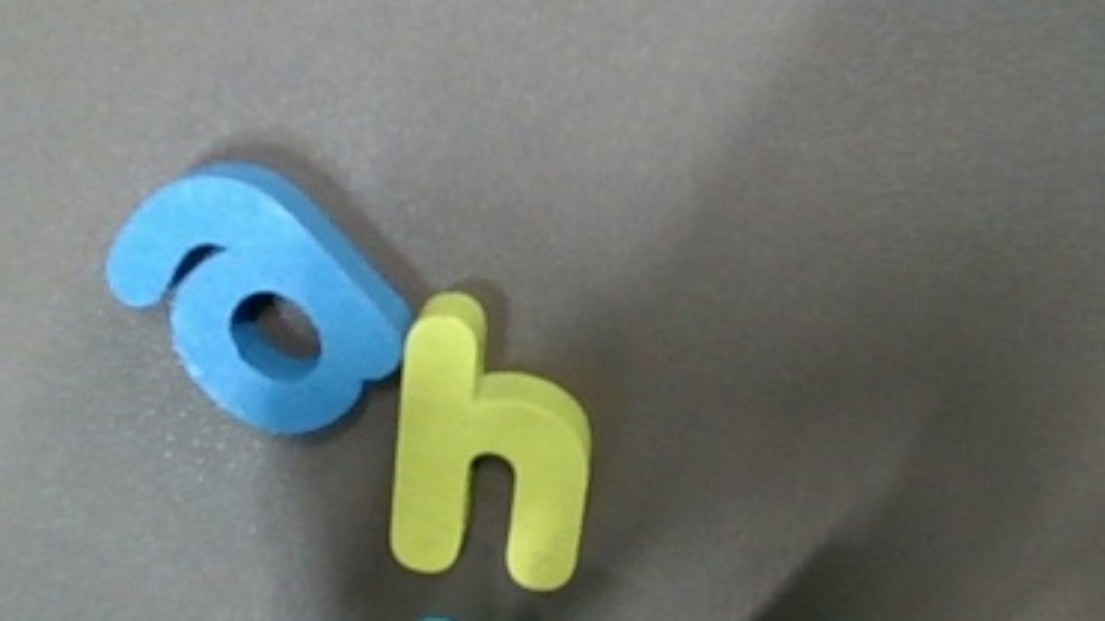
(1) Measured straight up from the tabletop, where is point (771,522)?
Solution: Around 0 cm.
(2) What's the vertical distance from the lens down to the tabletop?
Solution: Around 13 cm.
